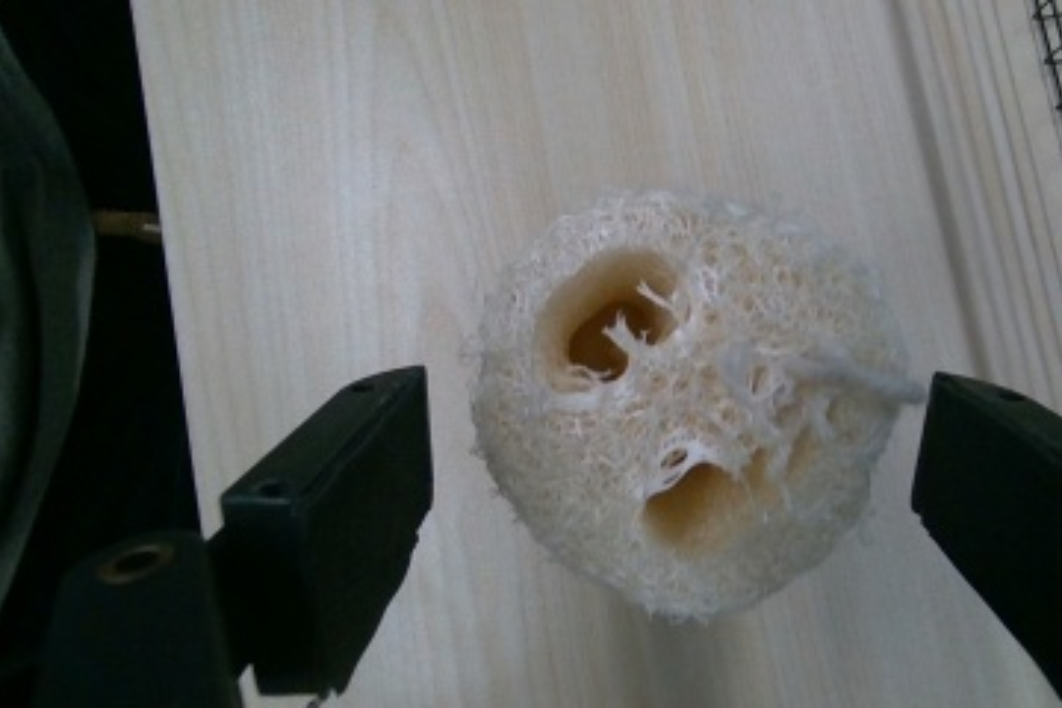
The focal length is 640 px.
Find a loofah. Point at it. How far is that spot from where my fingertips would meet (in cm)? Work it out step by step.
Where the fingertips would meet: pixel (660, 391), depth ≈ 11.2 cm
Loofah: pixel (691, 390), depth ≈ 9.2 cm
Ahead = object depth - fingertip depth = 9.2 - 11.2 = -2.0 cm
Right of the fingertips ≈ 0.3 cm
Down from the fingertips ≈ -0.1 cm
Total distance = √(ahead² + right² + down²) = √((-2.0)² + 0.3² + (-0.1)²) = 2.0 cm
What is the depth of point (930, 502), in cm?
9.5
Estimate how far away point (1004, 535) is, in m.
0.079
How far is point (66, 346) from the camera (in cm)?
25.4
